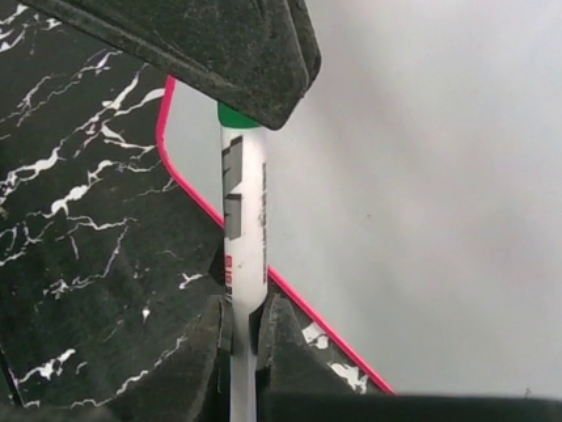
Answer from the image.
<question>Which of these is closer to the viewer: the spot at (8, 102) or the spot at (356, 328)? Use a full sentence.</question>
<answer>Of the spot at (8, 102) and the spot at (356, 328), the lower depth value goes to the spot at (356, 328).</answer>
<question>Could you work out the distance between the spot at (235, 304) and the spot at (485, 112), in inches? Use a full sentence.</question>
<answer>The spot at (235, 304) and the spot at (485, 112) sit about 4.6 inches from each other.</answer>
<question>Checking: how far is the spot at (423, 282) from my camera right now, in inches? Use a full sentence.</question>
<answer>The camera is separated from the spot at (423, 282) by 9.8 inches.</answer>
